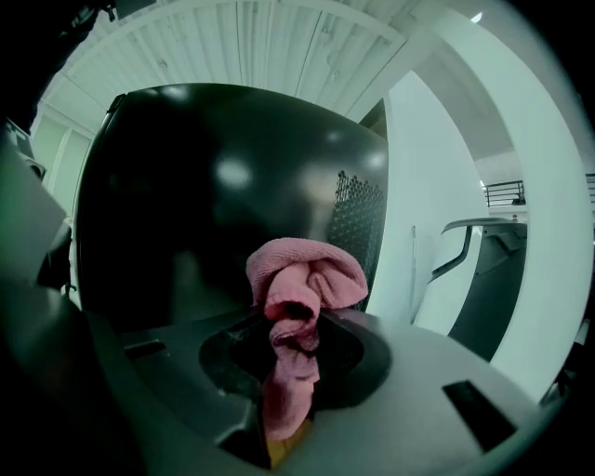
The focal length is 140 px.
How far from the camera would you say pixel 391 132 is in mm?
920

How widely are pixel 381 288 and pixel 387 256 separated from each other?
0.256m

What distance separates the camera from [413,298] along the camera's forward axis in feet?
2.925

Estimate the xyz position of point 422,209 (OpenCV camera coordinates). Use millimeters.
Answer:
(1081, -214, 943)

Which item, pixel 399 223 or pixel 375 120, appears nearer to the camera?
pixel 399 223

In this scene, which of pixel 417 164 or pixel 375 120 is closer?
pixel 417 164

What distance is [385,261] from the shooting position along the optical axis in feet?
3.106

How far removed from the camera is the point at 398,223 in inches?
37.23

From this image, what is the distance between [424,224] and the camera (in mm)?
934

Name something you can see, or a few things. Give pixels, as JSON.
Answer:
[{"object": "mini fridge", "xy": [205, 205]}, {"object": "pink cloth", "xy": [307, 271]}]

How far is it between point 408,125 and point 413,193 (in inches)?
28.79

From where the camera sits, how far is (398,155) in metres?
0.892

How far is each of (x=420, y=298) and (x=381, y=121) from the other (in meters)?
2.079

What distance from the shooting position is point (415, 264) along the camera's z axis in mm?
890

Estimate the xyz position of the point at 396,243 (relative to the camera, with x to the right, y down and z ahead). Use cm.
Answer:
(77.4, 6.4, 93.8)

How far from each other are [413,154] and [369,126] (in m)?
1.024

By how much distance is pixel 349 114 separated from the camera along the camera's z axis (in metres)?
1.386
